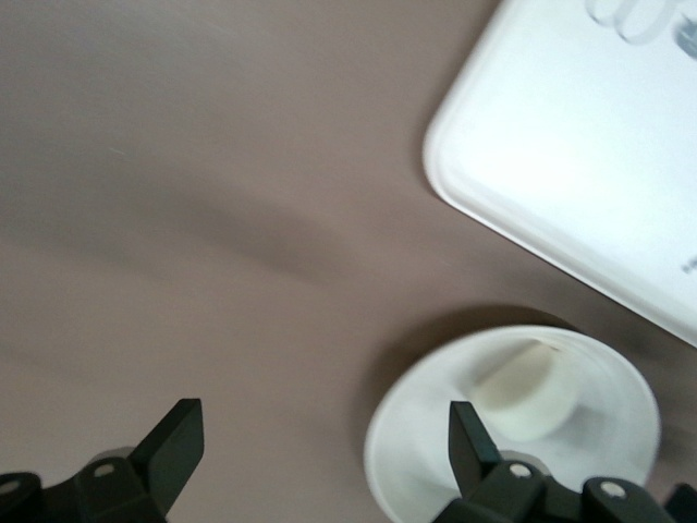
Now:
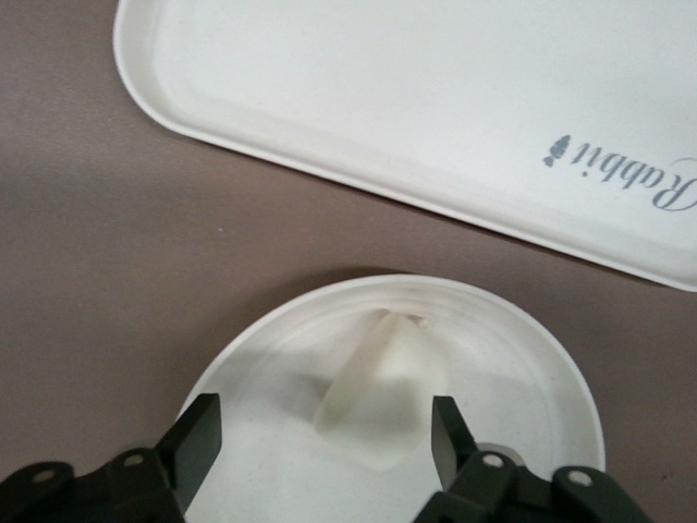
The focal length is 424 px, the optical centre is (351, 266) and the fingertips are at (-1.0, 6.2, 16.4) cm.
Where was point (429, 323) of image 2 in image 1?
[563, 354]
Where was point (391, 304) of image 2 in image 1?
[543, 338]
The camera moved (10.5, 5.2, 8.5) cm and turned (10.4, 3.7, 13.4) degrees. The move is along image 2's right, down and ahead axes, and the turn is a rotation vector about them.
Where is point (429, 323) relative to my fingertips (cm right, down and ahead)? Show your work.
Match in image 1: (563, 354)
Lens distortion: small
With the camera's turn undone = (563, 354) rotated by (-10.4, -3.7, -13.4) degrees = (562, 383)
Parallax in x = 562 - 429 = 133 px
Pixels from centre = 562 - 351 = 211 px
Depth = (focal length · move right - pixels from centre · move ahead) / parallax = (424 · 10.5 - 211 · 8.5) / 133 = (4452 - 1793.5) / 133 = 2658.5 / 133 = 20.0 cm
Right of the camera = (x - centre x) · depth / focal length = (429 - 351) · 20.0 / 424 = 3.7 cm
Down from the camera = (y - centre y) · depth / focal length = (323 - 266) · 20.0 / 424 = 2.7 cm
Offset = (right, down, depth) - fingertips = (3.7, 2.7, 20.0) - (-1.0, 6.2, 16.4) = (4.7, -3.5, 3.6) cm
If I closed now, would that point be between the fingertips? no
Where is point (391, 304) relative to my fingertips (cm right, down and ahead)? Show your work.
Match in image 1: (543, 338)
Lens distortion: small
With the camera's turn undone = (543, 338) rotated by (-10.4, -3.7, -13.4) degrees = (538, 372)
Parallax in x = 538 - 391 = 147 px
Pixels from centre = 538 - 351 = 187 px
Depth = (focal length · move right - pixels from centre · move ahead) / parallax = (424 · 10.5 - 187 · 8.5) / 147 = (4452 - 1589.5) / 147 = 2862.5 / 147 = 19.5 cm
Right of the camera = (x - centre x) · depth / focal length = (391 - 351) · 19.5 / 424 = 1.8 cm
Down from the camera = (y - centre y) · depth / focal length = (304 - 266) · 19.5 / 424 = 1.7 cm
Offset = (right, down, depth) - fingertips = (1.8, 1.7, 19.5) - (-1.0, 6.2, 16.4) = (2.8, -4.5, 3.1) cm
If I closed now, would that point be between the fingertips? no
